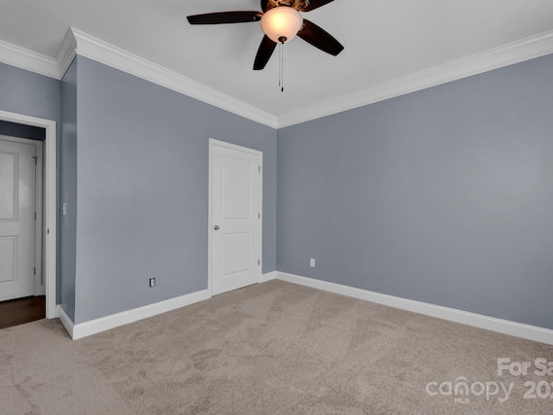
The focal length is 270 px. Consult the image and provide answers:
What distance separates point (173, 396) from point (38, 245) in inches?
136

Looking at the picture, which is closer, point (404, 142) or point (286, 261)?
point (404, 142)

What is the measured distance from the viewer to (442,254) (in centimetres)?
294

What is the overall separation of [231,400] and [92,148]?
8.24 feet

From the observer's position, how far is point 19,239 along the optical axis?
3.79 metres

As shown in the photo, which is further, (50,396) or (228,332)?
(228,332)

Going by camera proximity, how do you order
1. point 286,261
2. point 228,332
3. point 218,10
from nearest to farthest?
1. point 218,10
2. point 228,332
3. point 286,261

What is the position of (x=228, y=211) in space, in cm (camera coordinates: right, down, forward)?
(-68, 6, 397)

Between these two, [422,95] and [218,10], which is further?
[422,95]

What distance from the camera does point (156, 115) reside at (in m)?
3.16

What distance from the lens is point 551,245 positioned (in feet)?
7.71

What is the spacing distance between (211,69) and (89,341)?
9.79ft

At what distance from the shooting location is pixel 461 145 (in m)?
2.83

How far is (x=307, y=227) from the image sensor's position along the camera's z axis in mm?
4234

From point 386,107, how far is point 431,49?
2.71 feet

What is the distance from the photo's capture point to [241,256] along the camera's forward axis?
13.5 feet

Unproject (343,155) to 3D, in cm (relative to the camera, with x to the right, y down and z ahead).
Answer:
(95, -74, 381)

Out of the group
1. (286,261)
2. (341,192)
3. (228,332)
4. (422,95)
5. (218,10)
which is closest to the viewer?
(218,10)

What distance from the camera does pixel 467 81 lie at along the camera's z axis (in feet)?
9.17

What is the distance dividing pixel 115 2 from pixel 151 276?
254 cm

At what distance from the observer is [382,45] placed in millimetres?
2600

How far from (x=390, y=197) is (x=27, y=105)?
13.3 feet

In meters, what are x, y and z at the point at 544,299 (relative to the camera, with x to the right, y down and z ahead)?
(2.43, 0.84, 2.38)
